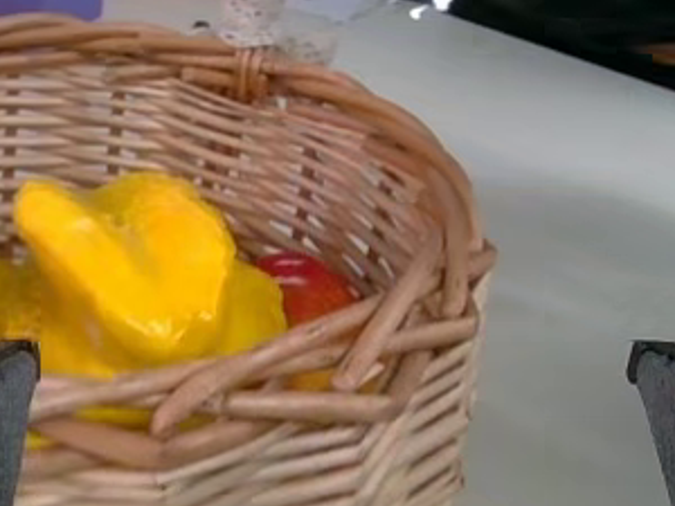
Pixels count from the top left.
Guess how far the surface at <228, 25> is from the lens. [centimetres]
Approx. 27.4 centimetres
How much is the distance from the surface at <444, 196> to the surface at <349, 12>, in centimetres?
Approx. 59.3 centimetres
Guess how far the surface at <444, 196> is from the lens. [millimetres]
Approx. 214 millimetres
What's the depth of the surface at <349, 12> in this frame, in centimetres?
Approx. 77.4 centimetres
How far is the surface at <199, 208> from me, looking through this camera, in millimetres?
Approx. 213 millimetres
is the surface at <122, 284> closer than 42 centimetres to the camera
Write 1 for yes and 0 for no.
1
